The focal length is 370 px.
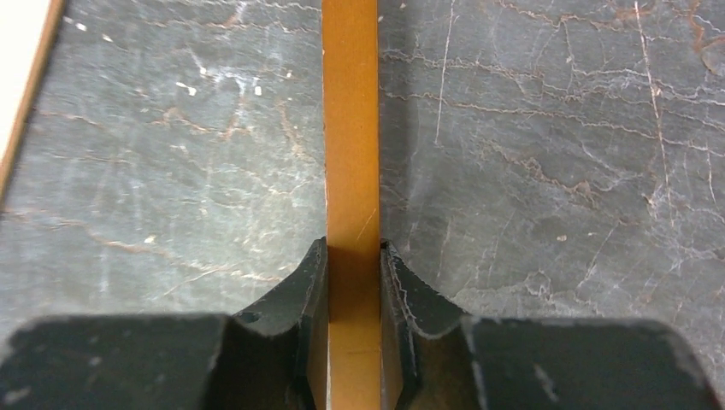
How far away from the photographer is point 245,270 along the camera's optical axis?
174 mm

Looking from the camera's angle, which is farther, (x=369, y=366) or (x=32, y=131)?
(x=32, y=131)

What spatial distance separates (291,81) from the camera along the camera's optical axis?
0.16m

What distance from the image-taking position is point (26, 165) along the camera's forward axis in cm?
18.0

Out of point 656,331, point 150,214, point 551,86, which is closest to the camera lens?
point 656,331

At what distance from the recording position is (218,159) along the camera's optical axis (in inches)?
6.67

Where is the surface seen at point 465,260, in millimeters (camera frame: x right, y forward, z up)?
(46, 163, -24)

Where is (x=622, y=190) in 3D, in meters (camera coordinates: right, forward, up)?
(0.109, 0.152, 0.007)

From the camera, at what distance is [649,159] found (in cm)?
15.0

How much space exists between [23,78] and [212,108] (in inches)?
3.62

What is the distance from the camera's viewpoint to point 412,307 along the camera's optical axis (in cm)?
8.0

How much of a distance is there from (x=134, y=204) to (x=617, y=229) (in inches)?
8.59

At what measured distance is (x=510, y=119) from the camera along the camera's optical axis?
154mm

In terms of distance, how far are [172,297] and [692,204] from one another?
23.5 centimetres

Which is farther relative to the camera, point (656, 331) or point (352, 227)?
point (352, 227)

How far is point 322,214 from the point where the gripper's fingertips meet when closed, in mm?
27

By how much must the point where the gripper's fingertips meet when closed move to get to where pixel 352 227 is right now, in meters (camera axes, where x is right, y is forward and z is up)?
(-0.001, -0.019, 0.009)

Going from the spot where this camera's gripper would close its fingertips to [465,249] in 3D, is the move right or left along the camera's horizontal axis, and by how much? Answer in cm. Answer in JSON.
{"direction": "right", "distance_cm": 4.8}

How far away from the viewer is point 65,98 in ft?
0.57

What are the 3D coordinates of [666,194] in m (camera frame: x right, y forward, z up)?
(0.126, 0.151, 0.005)

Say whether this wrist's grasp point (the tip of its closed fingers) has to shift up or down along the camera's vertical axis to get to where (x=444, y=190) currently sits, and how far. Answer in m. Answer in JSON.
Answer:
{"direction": "up", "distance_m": 0.024}

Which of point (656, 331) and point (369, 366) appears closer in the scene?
point (656, 331)

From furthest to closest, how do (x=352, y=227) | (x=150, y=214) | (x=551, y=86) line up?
1. (x=150, y=214)
2. (x=551, y=86)
3. (x=352, y=227)

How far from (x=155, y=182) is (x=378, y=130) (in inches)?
4.47

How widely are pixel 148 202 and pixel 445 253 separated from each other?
0.464ft

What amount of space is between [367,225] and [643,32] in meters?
0.13

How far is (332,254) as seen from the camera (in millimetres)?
122
